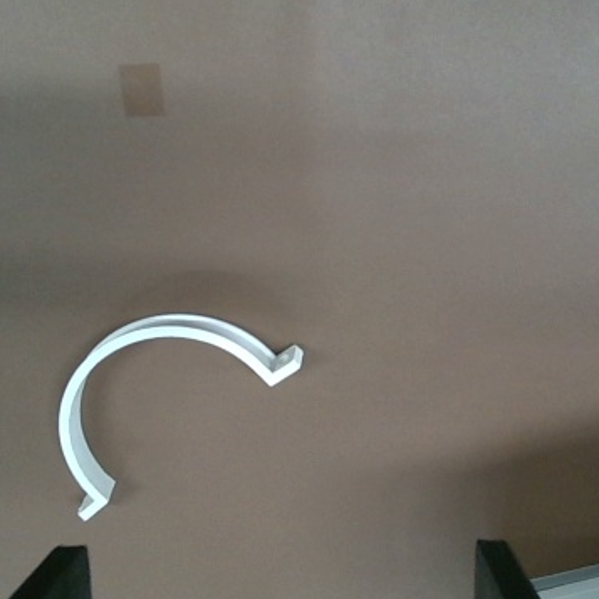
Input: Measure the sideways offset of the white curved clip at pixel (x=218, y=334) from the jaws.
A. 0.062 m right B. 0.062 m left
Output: B.
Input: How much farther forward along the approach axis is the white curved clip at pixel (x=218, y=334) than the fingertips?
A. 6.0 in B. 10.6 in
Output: B.
